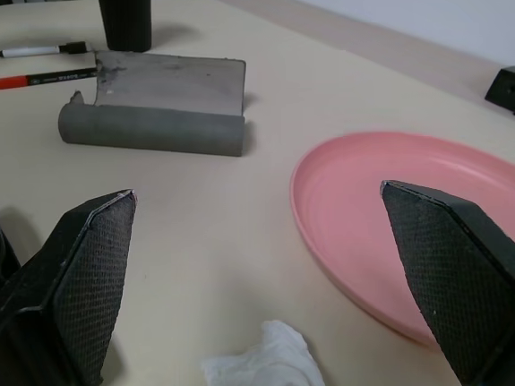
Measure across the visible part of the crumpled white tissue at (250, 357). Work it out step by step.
Real size ≈ 4.7 cm
Endpoints: (210, 357), (313, 357)
Size in pixels = 313 - 210 = 103 px
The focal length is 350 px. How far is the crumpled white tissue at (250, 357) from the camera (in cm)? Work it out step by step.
Depth = focal length * real size / size in pixels = 350 * 4.7 / 103 = 16.0 cm
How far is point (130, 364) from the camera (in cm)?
16.2
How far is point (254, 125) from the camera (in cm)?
34.4
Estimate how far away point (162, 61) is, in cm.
34.0
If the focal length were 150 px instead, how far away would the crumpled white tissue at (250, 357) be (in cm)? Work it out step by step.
Depth = focal length * real size / size in pixels = 150 * 4.7 / 103 = 6.8 cm
